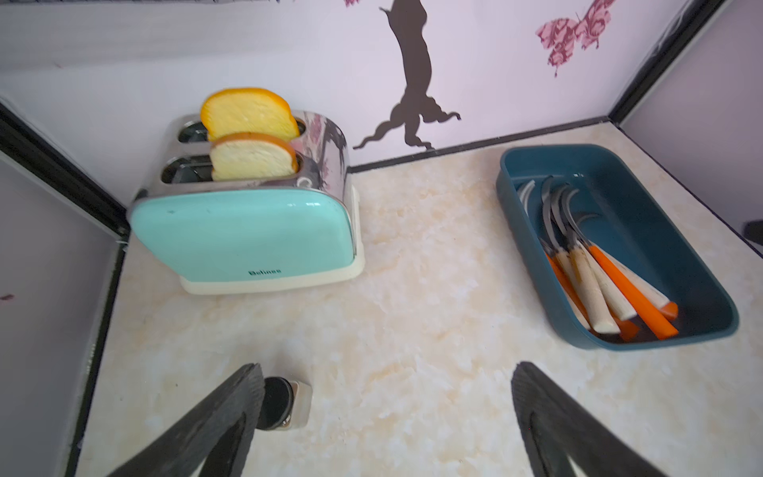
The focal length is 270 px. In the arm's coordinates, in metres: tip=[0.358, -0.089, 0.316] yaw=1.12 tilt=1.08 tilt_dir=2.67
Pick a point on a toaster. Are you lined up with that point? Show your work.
Toaster: pixel (268, 234)
Spot straight below the gripper: (377, 414)
Gap right in the picture ~ -0.127 m
Gap up in the picture ~ 0.156 m
Picture right, in the arm's axes = (cos(yaw), sin(yaw)) = (cos(1.12), sin(1.12)) = (0.436, 0.900)
Picture up, in the arm's axes = (-sin(yaw), cos(yaw)) = (-0.900, 0.436)
Move = gap right * picture right + gap up * picture up = -0.127 * (0.436, 0.900) + 0.156 * (-0.900, 0.436) = (-0.196, -0.046) m
New position = tip + move = (0.358, -0.089) + (-0.196, -0.046) = (0.162, -0.135) m
Length of the move = sqrt((-0.196)**2 + (-0.046)**2) = 0.201 m
Lined up (within 0.02 m)? 0.201 >= 0.02, so no
